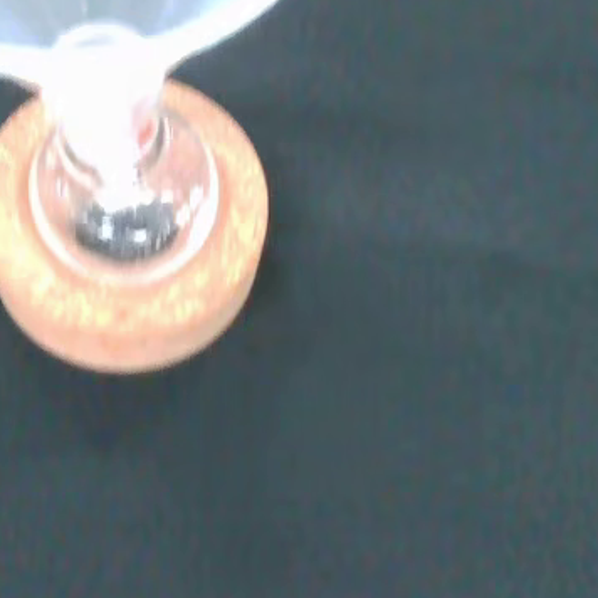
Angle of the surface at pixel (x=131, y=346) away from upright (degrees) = 6°
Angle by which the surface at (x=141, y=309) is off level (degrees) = 8°
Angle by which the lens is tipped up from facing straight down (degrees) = 22°
